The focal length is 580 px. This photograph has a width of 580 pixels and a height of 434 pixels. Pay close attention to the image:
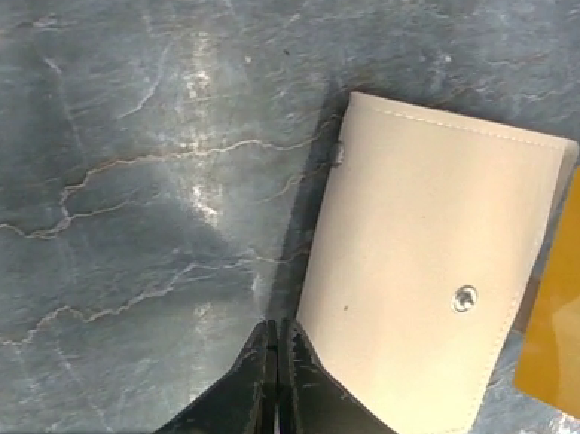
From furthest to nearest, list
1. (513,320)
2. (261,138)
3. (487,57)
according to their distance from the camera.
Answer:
(513,320), (487,57), (261,138)

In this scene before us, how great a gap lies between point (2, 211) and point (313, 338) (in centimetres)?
8.5

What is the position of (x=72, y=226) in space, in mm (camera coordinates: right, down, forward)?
(-51, 2, 135)

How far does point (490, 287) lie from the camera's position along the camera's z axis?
7.00 inches

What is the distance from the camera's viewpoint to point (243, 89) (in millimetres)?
142

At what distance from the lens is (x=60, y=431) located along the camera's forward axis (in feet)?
0.496

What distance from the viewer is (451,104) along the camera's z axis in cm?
16.9

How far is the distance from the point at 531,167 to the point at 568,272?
35 mm

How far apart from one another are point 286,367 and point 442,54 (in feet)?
0.326

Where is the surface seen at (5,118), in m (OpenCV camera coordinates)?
(-0.059, -0.021, 0.122)

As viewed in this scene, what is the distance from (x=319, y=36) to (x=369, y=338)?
0.082 meters

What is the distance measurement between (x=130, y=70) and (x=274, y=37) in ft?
0.114

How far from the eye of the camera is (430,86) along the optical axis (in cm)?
16.4

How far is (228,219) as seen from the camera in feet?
0.497

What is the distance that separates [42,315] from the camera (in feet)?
0.456

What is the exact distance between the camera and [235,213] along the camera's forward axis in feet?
0.498

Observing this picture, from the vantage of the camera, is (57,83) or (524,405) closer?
(57,83)

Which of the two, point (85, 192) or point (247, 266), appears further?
point (247, 266)

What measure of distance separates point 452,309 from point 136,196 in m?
0.098

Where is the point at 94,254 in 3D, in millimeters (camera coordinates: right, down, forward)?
(-47, 9, 140)

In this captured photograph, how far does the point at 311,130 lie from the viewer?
0.501ft

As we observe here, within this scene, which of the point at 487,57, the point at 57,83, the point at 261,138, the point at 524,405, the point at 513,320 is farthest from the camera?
the point at 524,405

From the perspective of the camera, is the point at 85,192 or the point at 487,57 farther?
the point at 487,57
